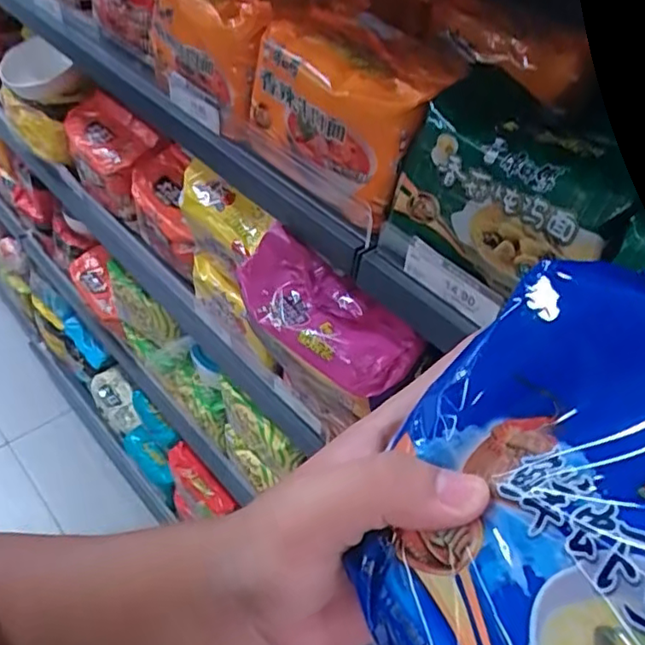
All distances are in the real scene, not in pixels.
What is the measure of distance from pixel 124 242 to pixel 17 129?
0.39 m

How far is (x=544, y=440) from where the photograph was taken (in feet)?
0.62

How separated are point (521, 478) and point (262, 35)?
50.0 cm

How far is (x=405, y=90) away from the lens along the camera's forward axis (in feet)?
1.65

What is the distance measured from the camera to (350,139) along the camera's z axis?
0.53 metres

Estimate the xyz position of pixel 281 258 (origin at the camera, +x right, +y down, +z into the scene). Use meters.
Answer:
(-0.045, -0.069, 0.646)

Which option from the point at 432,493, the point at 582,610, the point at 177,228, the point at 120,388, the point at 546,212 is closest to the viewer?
the point at 582,610

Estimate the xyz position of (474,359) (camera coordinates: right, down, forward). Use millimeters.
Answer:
(53, 13, 207)

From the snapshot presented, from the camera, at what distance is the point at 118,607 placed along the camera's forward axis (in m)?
0.28

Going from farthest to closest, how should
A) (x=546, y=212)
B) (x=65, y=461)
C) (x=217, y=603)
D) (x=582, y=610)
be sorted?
(x=65, y=461)
(x=546, y=212)
(x=217, y=603)
(x=582, y=610)

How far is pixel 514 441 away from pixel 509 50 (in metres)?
0.56

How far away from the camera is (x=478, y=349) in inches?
8.12

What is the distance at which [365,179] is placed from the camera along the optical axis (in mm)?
541

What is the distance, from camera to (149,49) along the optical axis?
28.52 inches

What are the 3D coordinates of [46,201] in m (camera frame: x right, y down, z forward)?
(-0.713, -0.312, 1.545)

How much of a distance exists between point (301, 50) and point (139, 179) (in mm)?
562

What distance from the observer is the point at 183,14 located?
0.60 metres

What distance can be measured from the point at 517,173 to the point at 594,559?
0.34 meters

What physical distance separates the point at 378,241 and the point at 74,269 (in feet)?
3.74

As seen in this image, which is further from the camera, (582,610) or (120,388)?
(120,388)

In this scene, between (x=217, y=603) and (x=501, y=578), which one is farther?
(x=217, y=603)

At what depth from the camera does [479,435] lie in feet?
0.64

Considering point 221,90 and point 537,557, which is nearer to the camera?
point 537,557
